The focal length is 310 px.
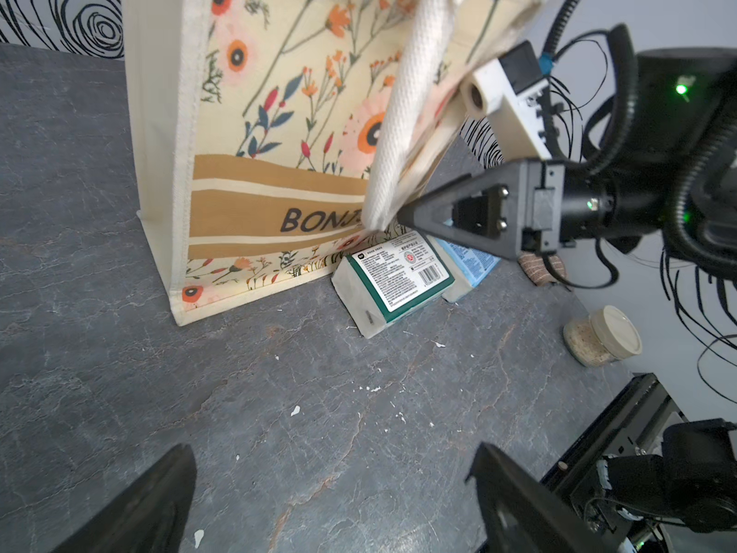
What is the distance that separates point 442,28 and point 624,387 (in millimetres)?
693

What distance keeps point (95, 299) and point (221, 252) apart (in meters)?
0.138

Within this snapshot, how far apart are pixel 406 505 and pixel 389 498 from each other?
21 millimetres

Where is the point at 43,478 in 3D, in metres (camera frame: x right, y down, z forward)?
(-0.235, 0.136, 0.196)

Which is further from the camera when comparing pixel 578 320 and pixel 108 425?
pixel 578 320

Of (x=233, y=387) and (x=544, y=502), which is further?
(x=233, y=387)

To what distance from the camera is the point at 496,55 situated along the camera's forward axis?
243mm

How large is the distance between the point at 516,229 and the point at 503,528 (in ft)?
0.615

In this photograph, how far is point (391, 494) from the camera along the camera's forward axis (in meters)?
0.313

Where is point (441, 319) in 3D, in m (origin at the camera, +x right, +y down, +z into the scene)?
(0.103, 0.059, 0.467)

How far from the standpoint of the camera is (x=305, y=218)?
0.862 feet

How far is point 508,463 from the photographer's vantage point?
8.5cm

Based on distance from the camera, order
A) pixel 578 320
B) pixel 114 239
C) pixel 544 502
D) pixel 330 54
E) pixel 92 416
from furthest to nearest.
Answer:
pixel 578 320, pixel 114 239, pixel 92 416, pixel 330 54, pixel 544 502

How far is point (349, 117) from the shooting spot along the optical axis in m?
0.194

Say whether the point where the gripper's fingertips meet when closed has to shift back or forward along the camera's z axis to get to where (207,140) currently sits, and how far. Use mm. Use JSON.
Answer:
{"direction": "forward", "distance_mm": 65}

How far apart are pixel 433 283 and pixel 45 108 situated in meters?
0.507

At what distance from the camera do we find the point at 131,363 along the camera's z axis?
0.254 metres

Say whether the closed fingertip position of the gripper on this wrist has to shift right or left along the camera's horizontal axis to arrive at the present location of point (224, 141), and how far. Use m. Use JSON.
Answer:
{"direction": "left", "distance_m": 0.070}

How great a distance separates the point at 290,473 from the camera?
27.7 cm

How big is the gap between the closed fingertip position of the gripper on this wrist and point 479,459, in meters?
0.043

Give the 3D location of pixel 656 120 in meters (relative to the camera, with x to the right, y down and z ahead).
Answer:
(0.190, -0.098, 0.230)

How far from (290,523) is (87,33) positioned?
2.080ft

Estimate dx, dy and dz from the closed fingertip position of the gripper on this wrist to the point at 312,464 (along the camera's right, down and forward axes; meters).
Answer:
(-0.045, 0.117, 0.195)

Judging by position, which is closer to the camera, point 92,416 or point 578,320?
point 92,416

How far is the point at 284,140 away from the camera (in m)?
0.184

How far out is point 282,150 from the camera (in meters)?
0.189

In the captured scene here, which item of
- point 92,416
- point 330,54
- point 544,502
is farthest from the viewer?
point 92,416
